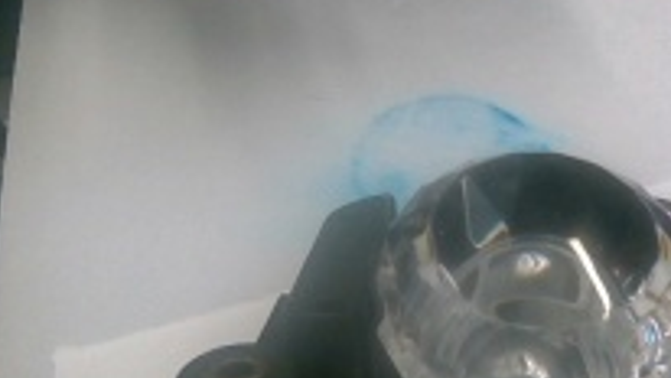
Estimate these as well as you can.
Q: What's the range from the camera to the spot at pixel x=412, y=89? Measure in inches. Leave out the unit.
A: 7.5
Q: Could you estimate how much farther the spot at pixel x=148, y=57 is from the camera than the spot at pixel x=144, y=180? Measure in inches. Leave out the unit.
A: 1.4
Q: Judging from the image, how far is the spot at pixel x=11, y=317 from the spot at pixel x=412, y=89? Measure in inches. Leave out the unit.
A: 4.2
Q: Between the spot at pixel x=144, y=180 and the spot at pixel x=649, y=131, how far is it? Measure in inches. Leave out the unit.
A: 4.9
Q: I'd like to know how much farther the spot at pixel x=144, y=73 is than the spot at pixel x=11, y=317 from where the camera is. Measure in inches. Leave out the unit.
A: 2.1
